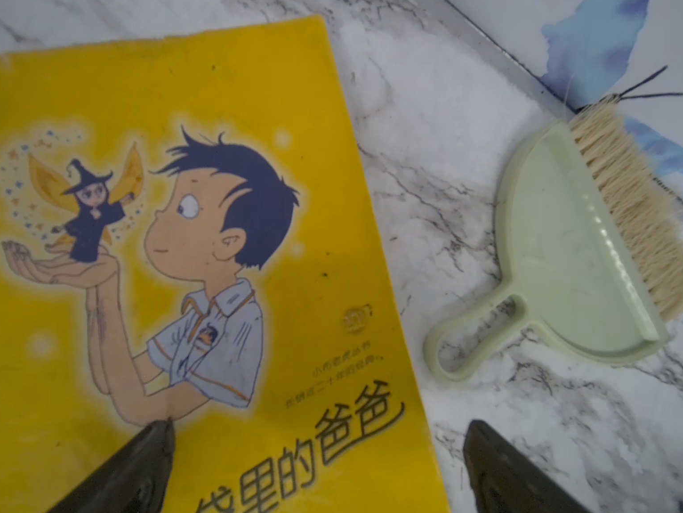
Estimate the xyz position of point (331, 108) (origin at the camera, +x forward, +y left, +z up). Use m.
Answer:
(0.121, 0.004, 0.055)

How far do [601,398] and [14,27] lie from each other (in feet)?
0.912

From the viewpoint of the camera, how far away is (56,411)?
0.080 meters

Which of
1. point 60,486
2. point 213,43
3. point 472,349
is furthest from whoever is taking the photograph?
point 472,349

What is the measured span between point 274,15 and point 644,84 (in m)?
0.196

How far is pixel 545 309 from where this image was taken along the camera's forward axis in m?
0.145

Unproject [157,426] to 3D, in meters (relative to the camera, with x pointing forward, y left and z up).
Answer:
(0.081, 0.054, -0.046)

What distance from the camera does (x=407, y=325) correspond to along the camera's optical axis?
0.413ft

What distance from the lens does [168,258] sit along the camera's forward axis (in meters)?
0.095

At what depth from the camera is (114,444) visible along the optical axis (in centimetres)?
8.5

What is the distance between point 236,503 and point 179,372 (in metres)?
0.045

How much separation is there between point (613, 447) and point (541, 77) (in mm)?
185

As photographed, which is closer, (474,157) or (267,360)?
(267,360)

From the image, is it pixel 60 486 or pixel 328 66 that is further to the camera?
pixel 328 66

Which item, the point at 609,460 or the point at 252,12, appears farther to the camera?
the point at 609,460

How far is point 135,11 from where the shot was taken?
0.102 m

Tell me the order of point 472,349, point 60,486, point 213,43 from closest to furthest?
point 60,486
point 213,43
point 472,349

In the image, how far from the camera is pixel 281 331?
0.344 feet

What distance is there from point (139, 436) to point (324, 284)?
71 mm

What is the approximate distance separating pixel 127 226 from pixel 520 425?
0.176 m

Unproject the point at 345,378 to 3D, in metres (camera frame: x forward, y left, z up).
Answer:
(0.111, -0.001, -0.042)

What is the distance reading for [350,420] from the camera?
11.0cm

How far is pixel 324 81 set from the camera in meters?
0.121
